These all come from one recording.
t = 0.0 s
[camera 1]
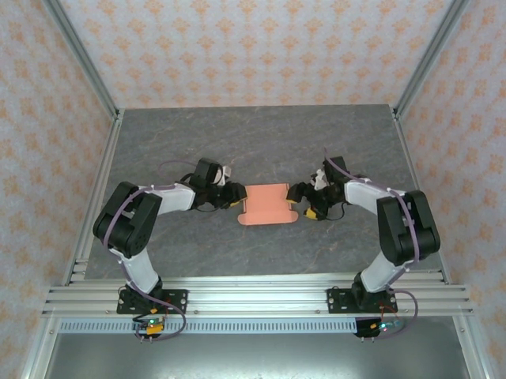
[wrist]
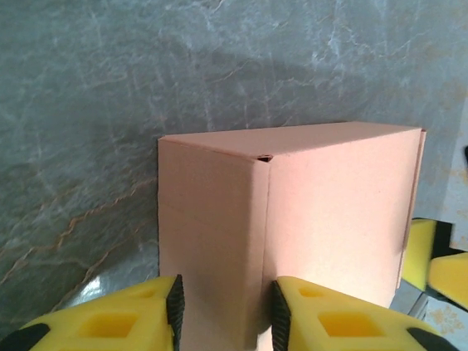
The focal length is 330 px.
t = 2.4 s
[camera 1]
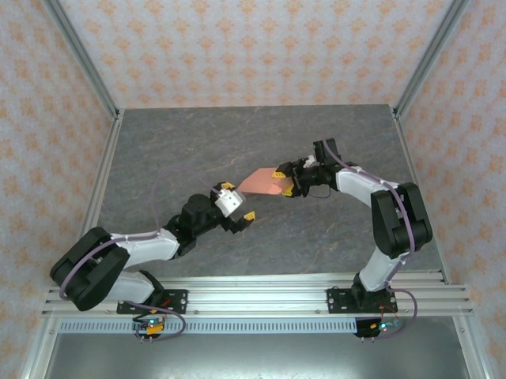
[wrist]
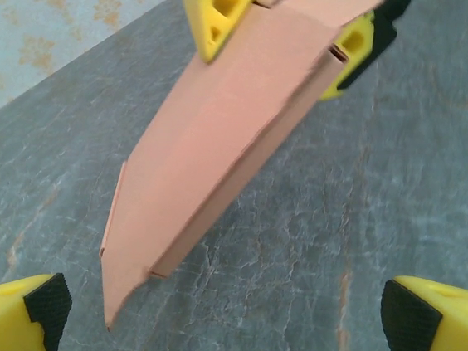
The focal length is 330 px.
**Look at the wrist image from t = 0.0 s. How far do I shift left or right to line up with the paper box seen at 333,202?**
Right: 36 millimetres

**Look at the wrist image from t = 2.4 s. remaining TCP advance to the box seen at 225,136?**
44 millimetres

